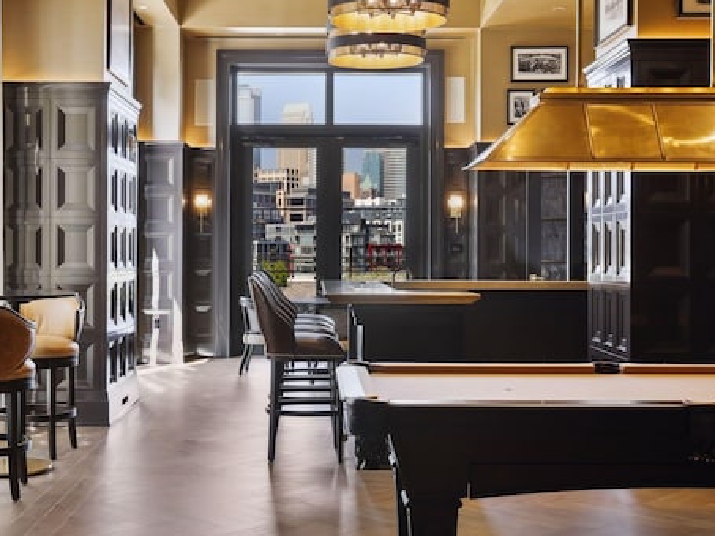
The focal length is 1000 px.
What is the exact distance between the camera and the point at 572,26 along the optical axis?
11944 millimetres

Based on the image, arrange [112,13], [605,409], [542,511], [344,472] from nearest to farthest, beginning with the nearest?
[605,409]
[542,511]
[344,472]
[112,13]

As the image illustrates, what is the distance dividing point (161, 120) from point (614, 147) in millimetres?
8770

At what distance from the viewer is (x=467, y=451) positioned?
3325 millimetres

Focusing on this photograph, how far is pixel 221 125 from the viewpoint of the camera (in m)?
12.4

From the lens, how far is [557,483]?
11.0ft

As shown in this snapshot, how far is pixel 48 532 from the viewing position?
15.2 ft

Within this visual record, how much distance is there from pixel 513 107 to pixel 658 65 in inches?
227

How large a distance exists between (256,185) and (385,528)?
8571 mm

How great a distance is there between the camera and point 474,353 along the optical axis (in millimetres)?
8587

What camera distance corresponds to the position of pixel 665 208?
21.1 feet

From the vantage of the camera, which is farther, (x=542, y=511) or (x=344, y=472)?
(x=344, y=472)

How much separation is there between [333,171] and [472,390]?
9.25 meters

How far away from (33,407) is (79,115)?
231 cm

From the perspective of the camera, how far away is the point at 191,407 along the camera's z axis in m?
8.47

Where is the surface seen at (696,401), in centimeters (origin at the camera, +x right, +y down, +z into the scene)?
(116, 46, 349)

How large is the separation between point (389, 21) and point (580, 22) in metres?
2.71

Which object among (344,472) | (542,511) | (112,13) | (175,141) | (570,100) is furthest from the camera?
(175,141)

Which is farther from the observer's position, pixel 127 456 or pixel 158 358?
pixel 158 358

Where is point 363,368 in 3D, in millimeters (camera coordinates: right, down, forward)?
(25, 409, 4097)

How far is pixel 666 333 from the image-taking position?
6.45 metres

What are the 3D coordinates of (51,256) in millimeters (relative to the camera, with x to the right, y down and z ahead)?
(-2371, -92, 7678)

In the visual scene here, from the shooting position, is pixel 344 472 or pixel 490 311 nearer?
pixel 344 472
